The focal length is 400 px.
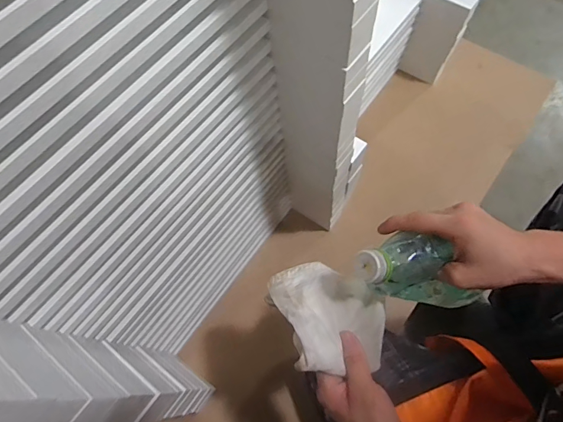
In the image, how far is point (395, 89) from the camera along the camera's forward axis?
3.191 feet

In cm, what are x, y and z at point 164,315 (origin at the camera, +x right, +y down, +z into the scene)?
(-18.4, 16.4, 64.0)

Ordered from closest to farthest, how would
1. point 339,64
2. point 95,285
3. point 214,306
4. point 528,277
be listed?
point 528,277 < point 339,64 < point 95,285 < point 214,306

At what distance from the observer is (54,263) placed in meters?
0.37

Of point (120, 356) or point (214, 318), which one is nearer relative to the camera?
point (120, 356)

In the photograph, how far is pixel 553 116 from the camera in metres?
1.04

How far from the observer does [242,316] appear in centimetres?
76.4

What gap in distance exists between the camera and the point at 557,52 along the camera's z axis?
113.2 centimetres

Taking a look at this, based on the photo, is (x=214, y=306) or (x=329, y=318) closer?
(x=329, y=318)

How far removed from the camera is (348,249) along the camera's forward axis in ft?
2.70

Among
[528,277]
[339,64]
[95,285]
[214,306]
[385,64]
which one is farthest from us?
[385,64]

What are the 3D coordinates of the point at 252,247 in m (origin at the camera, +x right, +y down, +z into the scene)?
(-0.056, 0.070, 0.781)

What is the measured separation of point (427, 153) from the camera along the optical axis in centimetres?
92.8

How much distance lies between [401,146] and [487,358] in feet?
1.83

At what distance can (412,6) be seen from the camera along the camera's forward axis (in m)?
0.80

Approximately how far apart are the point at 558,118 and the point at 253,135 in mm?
935

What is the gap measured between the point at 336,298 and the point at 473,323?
1.481 ft

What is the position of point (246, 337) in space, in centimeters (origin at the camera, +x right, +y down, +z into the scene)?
(-6.5, 23.2, 74.8)

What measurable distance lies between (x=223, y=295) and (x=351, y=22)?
1.843 feet

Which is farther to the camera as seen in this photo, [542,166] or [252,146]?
[542,166]

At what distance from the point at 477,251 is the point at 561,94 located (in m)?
0.98

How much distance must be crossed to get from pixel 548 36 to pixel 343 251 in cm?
92.9

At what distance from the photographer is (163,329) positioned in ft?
2.14
